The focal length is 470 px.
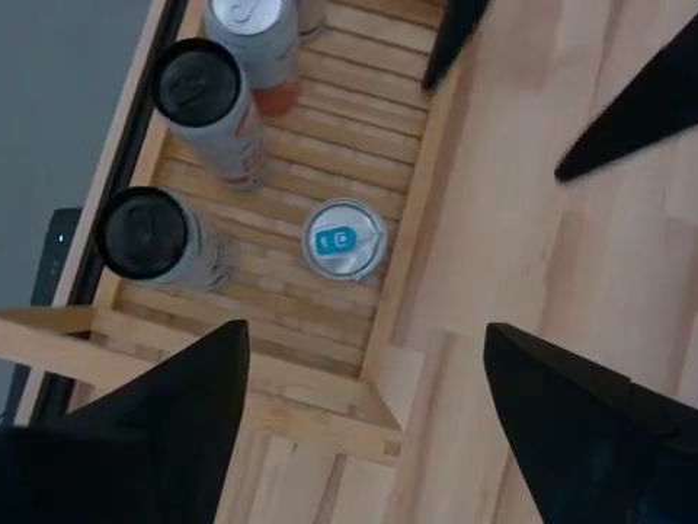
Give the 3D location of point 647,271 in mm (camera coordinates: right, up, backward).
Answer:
(275, -9, -438)

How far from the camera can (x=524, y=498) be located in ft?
1.355

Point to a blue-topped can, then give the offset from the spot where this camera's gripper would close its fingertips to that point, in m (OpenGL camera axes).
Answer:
(345,239), offset (-0.009, 0.034, -0.177)

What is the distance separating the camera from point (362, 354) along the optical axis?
0.414 metres

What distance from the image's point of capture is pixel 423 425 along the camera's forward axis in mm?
415

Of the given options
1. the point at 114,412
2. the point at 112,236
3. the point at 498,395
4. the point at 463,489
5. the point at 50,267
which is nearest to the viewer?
the point at 114,412

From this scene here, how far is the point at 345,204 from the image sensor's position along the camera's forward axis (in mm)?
292

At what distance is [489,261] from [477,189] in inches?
2.62

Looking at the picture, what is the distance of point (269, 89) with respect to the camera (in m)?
0.381

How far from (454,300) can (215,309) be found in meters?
0.213

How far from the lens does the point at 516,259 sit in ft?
1.421

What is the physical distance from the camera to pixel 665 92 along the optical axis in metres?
0.156

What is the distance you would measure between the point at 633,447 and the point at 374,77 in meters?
0.425

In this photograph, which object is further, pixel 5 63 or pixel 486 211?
pixel 5 63

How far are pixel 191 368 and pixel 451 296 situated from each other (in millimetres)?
370

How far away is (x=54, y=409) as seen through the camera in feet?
1.277

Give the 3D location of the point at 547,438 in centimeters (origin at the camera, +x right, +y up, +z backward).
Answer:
(3.5, -3.1, -8.4)

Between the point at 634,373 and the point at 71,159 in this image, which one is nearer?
the point at 634,373

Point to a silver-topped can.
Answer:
(249, 22)
